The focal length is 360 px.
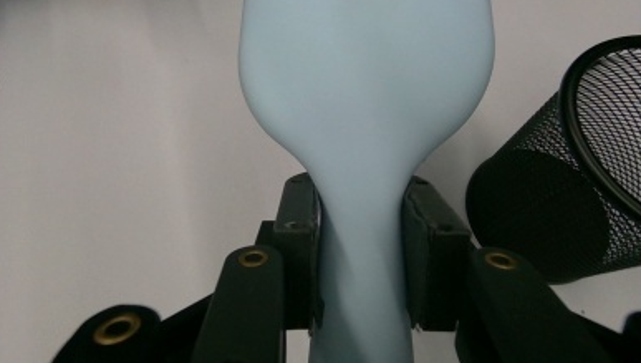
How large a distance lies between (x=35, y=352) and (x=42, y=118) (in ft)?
0.47

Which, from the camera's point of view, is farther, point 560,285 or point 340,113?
point 560,285

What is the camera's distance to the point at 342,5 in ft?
0.24

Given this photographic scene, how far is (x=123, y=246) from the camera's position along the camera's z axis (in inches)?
8.05

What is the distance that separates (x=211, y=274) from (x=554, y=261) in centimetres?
17.8

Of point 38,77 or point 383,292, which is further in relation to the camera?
point 38,77

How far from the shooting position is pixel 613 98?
0.535ft

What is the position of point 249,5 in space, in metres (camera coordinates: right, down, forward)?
(-0.016, -0.039, 0.079)

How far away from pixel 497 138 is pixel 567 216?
102mm

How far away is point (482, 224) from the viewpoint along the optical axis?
0.20 m

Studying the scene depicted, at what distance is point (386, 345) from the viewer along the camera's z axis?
0.245ft

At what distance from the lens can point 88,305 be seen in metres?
0.19

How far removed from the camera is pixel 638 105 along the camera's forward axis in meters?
0.16

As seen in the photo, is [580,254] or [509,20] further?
[509,20]

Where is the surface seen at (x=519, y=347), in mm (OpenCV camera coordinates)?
(26, 22, 48)

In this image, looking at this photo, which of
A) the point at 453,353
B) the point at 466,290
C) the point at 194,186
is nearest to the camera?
the point at 466,290

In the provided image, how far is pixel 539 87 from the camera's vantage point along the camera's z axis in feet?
0.83

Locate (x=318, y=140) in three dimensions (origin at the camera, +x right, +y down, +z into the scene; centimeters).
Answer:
(0.0, -0.9, 7.4)

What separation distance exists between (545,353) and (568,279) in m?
0.18

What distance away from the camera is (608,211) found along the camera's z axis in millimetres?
128

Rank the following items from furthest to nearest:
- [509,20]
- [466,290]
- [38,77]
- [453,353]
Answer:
[509,20] > [38,77] > [453,353] > [466,290]

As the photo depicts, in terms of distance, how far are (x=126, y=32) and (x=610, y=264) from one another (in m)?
0.33

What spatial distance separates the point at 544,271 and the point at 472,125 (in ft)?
0.33
